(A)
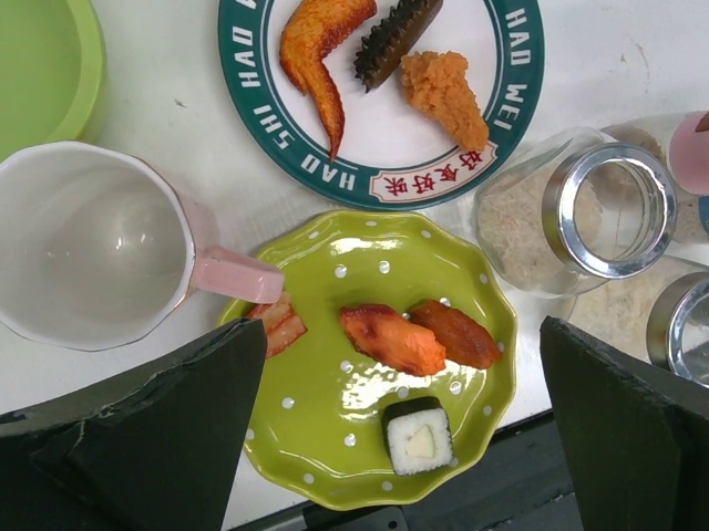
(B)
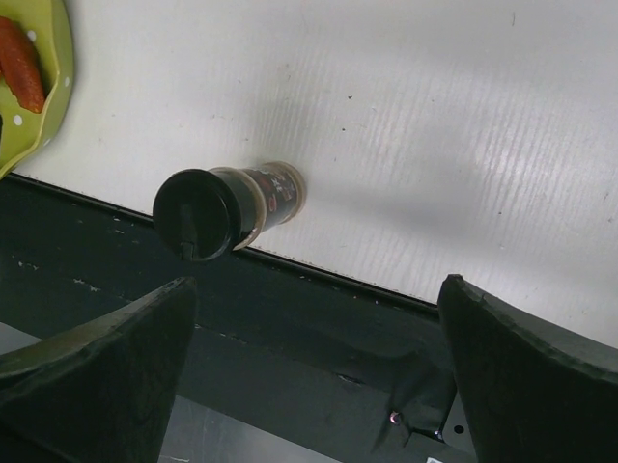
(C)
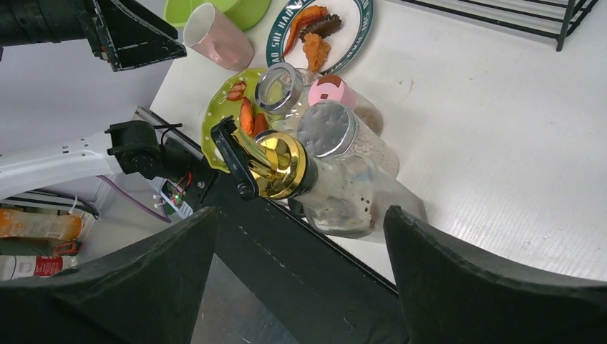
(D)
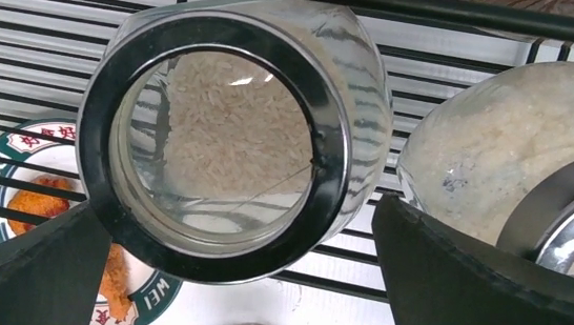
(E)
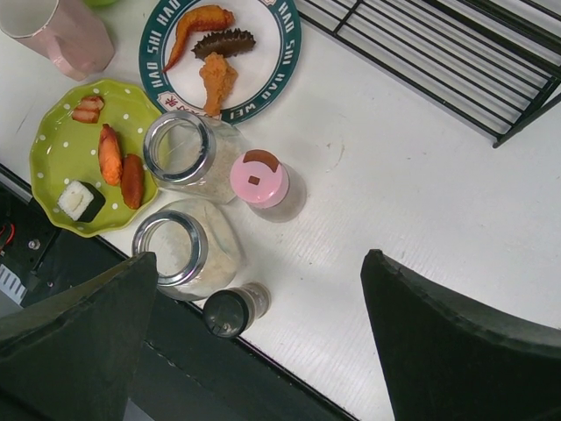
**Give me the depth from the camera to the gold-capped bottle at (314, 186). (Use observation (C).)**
Roughly 17.6 cm from the viewpoint.

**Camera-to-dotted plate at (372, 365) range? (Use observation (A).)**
32.0 cm.

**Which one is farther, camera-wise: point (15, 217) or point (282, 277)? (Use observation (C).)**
Point (15, 217) is the more distant one.

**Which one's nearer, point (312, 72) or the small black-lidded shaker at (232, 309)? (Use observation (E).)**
The small black-lidded shaker at (232, 309) sits closer.

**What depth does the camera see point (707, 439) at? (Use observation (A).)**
Approximately 6.2 cm.

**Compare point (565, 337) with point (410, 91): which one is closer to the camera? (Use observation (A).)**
It looks like point (565, 337) is nearer.

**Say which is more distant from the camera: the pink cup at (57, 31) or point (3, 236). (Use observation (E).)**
That would be point (3, 236).

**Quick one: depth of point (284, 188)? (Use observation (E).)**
That's 33.3 cm.

